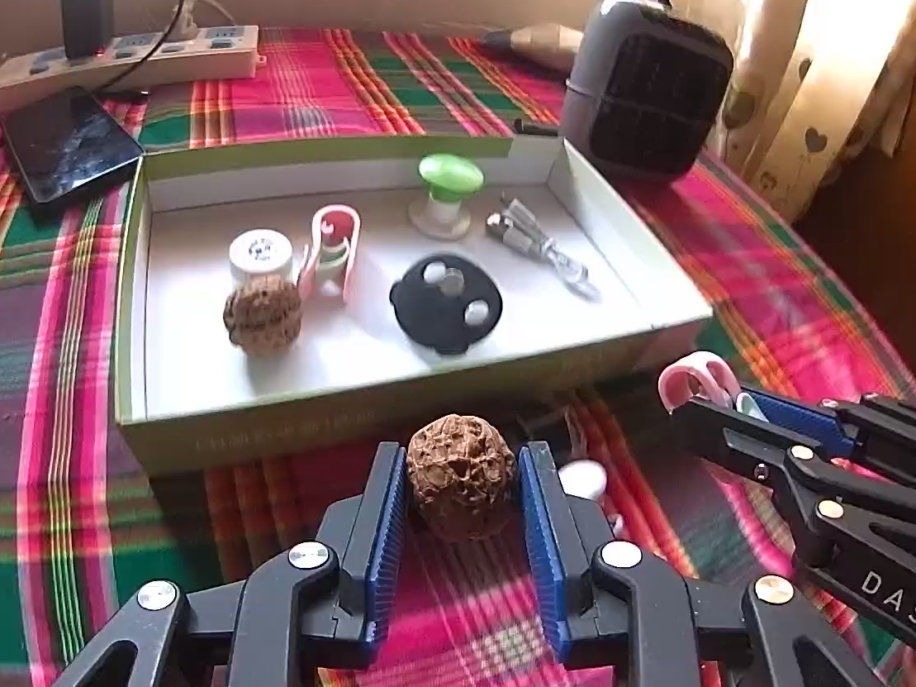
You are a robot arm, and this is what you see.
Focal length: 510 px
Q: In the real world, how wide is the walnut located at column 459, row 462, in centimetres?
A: 2.3 centimetres
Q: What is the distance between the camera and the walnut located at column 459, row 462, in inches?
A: 4.2 inches
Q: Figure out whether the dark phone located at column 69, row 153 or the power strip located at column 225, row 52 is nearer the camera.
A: the dark phone
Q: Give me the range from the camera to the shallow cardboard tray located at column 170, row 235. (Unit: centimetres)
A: 21.3 centimetres
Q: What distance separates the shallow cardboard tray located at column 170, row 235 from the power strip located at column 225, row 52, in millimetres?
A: 206 millimetres
